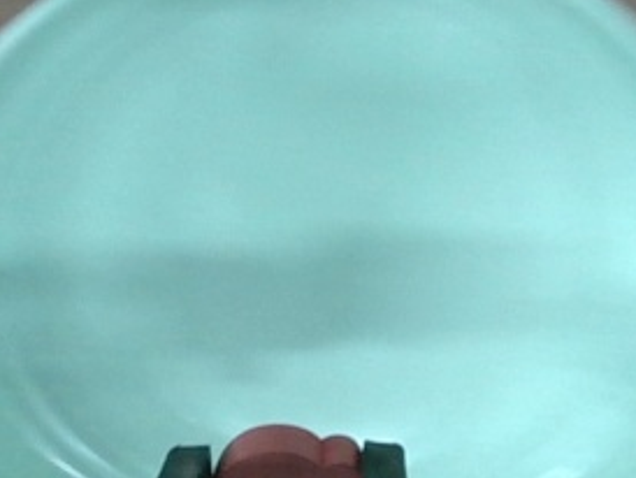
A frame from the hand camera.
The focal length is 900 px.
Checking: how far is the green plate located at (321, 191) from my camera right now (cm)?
22.1 cm
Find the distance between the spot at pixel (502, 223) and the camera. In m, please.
0.226 m
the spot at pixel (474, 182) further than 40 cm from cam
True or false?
false
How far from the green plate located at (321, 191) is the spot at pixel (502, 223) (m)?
0.047 m
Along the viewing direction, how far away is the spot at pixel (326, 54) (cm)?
20.4 cm
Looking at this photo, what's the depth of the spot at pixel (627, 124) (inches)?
8.1 in
